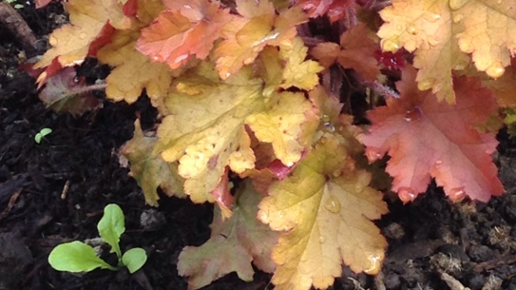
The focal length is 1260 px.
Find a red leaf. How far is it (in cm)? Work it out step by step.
Position in the image: (436, 140)
Edge pixels: (368, 113), (495, 166)
Apparent size = √((495 − 368)² + (166 − 113)²) = 138 px
True size ≈ 7.6 cm
Depth = focal length × true size / apparent size = 1260 × 7.6 / 138 = 69.4 cm
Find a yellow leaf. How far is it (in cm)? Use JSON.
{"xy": [479, 0], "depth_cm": 66.5}
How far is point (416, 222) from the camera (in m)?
0.797
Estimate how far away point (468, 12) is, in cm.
66.2
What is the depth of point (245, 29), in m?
0.680
